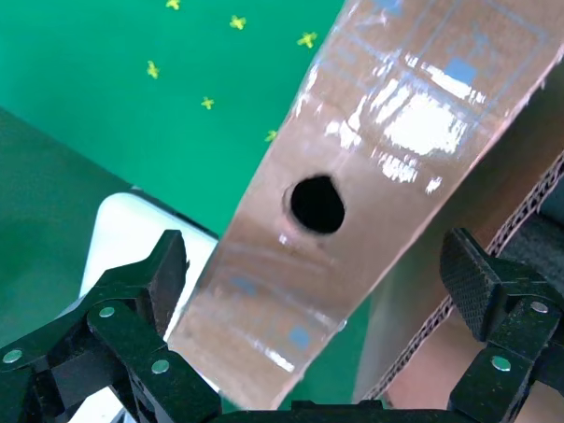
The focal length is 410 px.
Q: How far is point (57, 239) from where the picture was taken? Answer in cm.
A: 48.6
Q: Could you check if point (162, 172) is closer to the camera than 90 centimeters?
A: yes
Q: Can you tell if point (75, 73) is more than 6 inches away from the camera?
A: yes
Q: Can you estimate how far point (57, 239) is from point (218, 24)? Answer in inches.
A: 12.9
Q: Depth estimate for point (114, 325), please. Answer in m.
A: 0.096
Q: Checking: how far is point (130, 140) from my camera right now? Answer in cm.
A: 39.2
